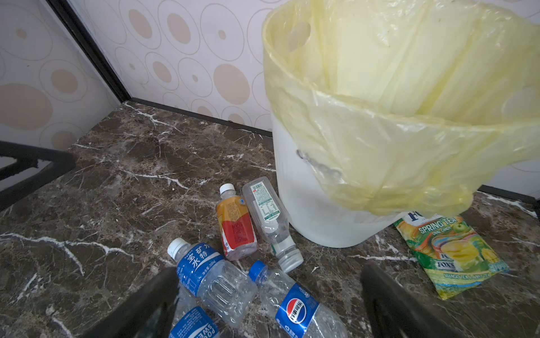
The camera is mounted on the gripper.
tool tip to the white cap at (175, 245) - 288 mm
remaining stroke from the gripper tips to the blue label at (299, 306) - 89 mm
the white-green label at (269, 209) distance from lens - 340 mm
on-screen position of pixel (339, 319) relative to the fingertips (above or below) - below
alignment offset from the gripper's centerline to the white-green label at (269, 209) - right by 2 mm, then down by 129 mm
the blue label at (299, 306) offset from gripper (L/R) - right by 42 mm
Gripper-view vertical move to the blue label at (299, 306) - down
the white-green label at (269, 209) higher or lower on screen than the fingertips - higher
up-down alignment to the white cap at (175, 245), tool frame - down by 169 mm
